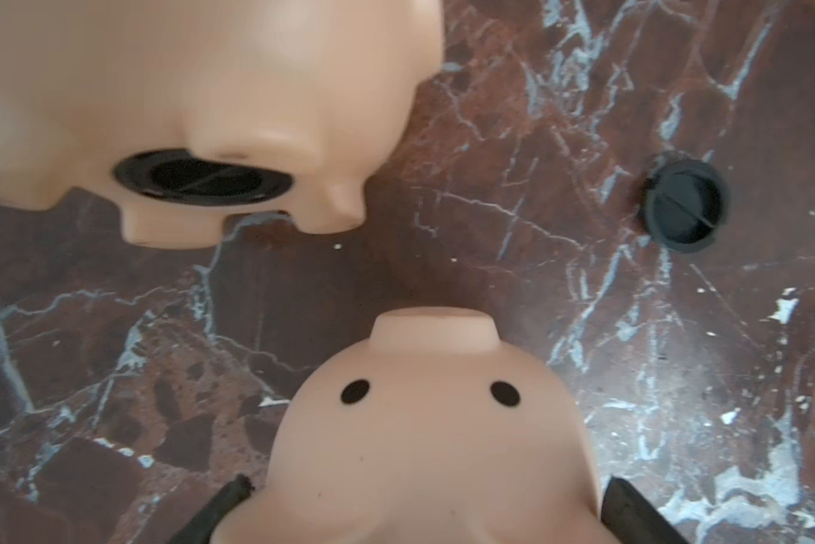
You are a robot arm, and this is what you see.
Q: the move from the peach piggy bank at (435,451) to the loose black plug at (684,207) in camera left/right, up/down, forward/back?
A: 0.106 m to the right, then 0.061 m up, then 0.084 m forward
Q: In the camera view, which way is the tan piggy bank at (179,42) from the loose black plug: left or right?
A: Left
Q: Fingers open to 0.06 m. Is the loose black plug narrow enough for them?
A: Yes
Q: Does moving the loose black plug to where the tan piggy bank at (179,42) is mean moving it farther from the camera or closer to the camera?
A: Closer
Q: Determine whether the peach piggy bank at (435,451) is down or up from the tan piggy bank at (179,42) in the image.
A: Down
